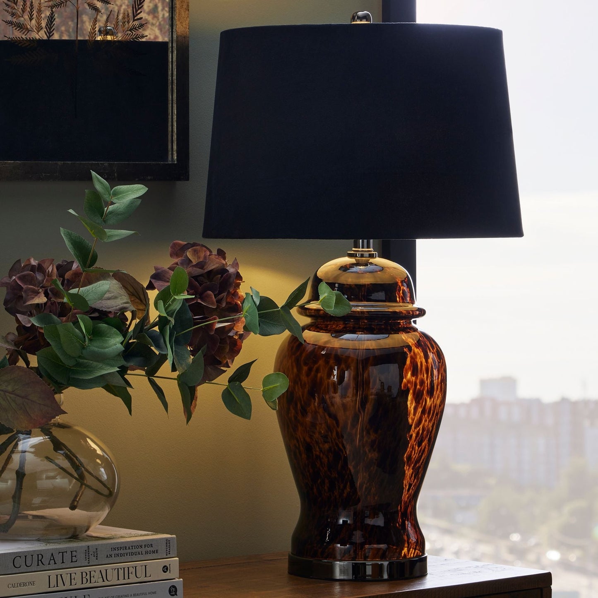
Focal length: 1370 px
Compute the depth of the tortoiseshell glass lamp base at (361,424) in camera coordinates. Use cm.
171.0

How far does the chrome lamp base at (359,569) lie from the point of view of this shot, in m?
1.732

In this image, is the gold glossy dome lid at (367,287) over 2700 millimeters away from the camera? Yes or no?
No

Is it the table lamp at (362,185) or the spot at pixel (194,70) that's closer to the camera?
table lamp at (362,185)

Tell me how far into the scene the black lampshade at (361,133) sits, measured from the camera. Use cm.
161.5

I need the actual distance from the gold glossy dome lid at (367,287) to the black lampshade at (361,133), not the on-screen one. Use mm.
237

